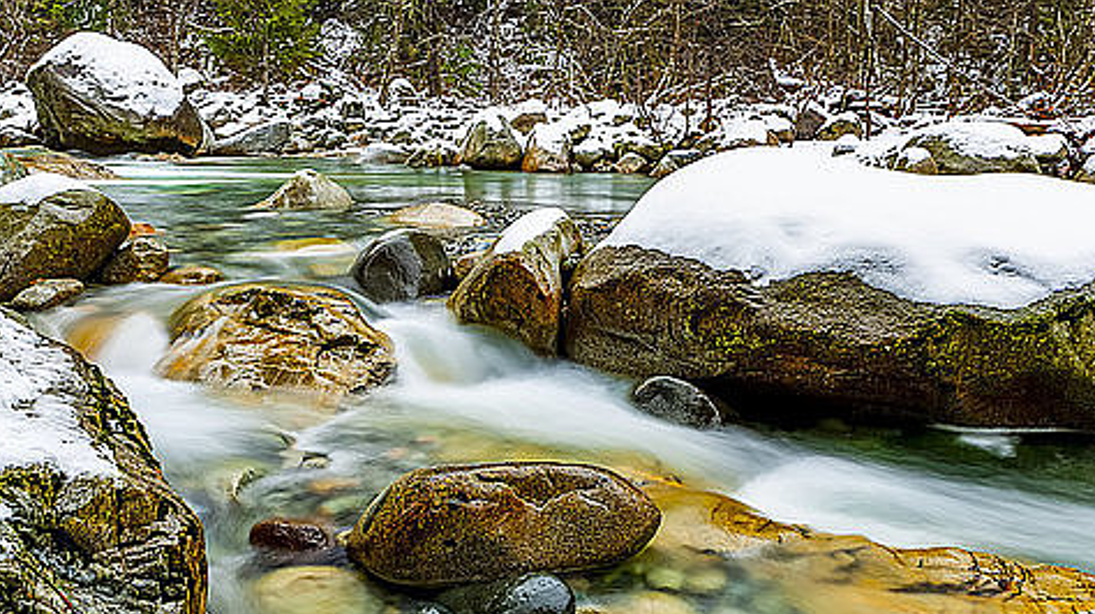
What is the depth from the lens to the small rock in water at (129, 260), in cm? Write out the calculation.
Edge pixels: (99, 273), (169, 268)
True size across the line of sight: about 38.6 cm
Size in pixels = sqrt((169 - 99)^2 + (273 - 268)^2) = 70 px
Focal length: about 820 px
Depth = focal length * true size / size in pixels = 820 * 38.6 / 70 = 452.2 cm
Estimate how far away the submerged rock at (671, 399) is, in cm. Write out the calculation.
Edge pixels: (631, 391), (723, 421)
True size across the line of sight: about 37.7 cm
Size in pixels = sqrt((723 - 631)^2 + (421 - 391)^2) = 97 px
Depth = focal length * true size / size in pixels = 820 * 37.7 / 97 = 318.7 cm
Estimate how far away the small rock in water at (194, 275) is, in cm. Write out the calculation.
Edge pixels: (161, 277), (223, 276)
True size across the line of sight: about 34.2 cm
Size in pixels = sqrt((223 - 161)^2 + (277 - 276)^2) = 62 px
Depth = focal length * true size / size in pixels = 820 * 34.2 / 62 = 452.3 cm
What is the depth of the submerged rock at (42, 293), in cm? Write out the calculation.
Edge pixels: (9, 306), (83, 283)
True size across the line of sight: about 37.3 cm
Size in pixels = sqrt((83 - 9)^2 + (306 - 283)^2) = 77 px
Depth = focal length * true size / size in pixels = 820 * 37.3 / 77 = 397.2 cm
